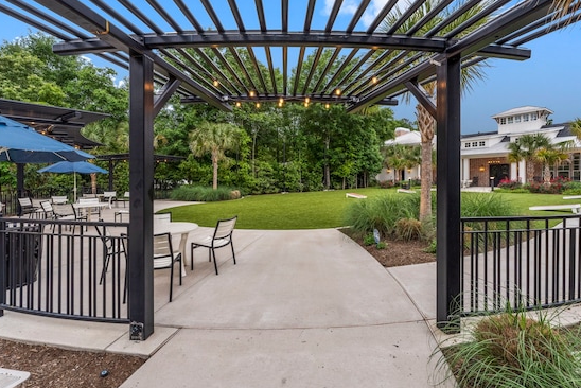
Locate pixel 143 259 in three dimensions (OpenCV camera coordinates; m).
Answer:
(-1.48, 0.65, 2.92)

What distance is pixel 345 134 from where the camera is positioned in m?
27.5

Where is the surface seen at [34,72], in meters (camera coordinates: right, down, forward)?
(-18.49, -8.79, 20.33)

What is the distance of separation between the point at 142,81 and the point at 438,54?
10.3 feet

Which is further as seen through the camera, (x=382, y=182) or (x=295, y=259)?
(x=382, y=182)

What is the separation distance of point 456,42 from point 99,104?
23733 millimetres

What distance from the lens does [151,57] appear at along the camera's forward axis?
2938 millimetres

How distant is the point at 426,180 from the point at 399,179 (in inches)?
972

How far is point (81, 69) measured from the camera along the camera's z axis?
2208 cm

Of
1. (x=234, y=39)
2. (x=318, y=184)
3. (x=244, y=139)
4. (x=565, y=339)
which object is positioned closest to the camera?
(x=565, y=339)

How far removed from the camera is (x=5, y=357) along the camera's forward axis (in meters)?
2.70

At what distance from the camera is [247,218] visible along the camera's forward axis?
434 inches

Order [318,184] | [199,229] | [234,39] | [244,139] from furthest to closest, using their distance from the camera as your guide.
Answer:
[318,184], [244,139], [199,229], [234,39]

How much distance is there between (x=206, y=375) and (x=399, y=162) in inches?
1062

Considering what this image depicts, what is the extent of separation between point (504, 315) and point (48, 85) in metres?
22.1

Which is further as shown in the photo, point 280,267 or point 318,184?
point 318,184

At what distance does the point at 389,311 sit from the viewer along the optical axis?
3.53 m

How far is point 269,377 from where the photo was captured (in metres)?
2.40

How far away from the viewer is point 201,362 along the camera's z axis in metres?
2.60

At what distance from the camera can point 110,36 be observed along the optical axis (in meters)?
2.42

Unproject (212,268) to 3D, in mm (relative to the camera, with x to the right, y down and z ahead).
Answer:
(-1403, 1340, 5218)

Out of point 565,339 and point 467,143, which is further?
point 467,143

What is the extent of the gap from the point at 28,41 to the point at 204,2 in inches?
1220
